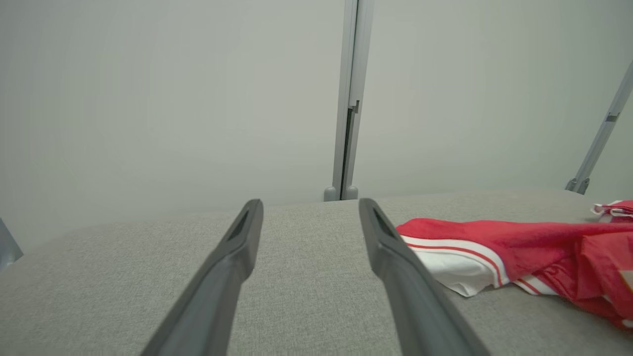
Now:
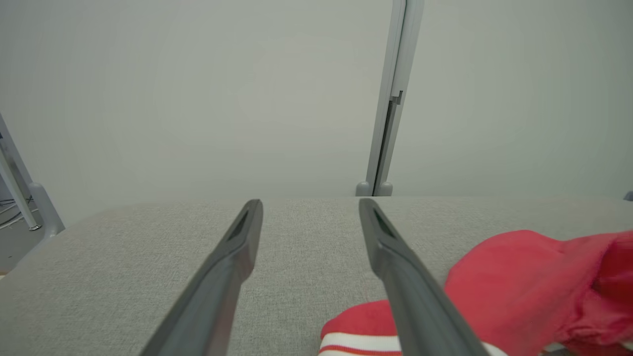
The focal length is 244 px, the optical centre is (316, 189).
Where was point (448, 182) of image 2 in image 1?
[408, 182]
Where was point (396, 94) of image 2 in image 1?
[354, 103]
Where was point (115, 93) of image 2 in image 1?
[71, 112]
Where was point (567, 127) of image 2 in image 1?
[509, 126]
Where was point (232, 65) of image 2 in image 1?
[192, 80]
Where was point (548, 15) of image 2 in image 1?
[484, 27]
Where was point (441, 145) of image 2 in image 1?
[399, 149]
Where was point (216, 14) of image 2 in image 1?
[173, 32]
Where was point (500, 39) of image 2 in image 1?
[443, 50]
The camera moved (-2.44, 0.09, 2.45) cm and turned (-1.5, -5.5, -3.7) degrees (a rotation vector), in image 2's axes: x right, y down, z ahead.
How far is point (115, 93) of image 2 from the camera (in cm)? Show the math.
Same point in image 1: (71, 112)
Lens distortion: too large to triangulate
Depth by eye ≈ 57.4 cm
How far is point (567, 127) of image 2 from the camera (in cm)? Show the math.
Same point in image 1: (509, 126)
Lens distortion: too large to triangulate
Depth by eye ≈ 70.2 cm
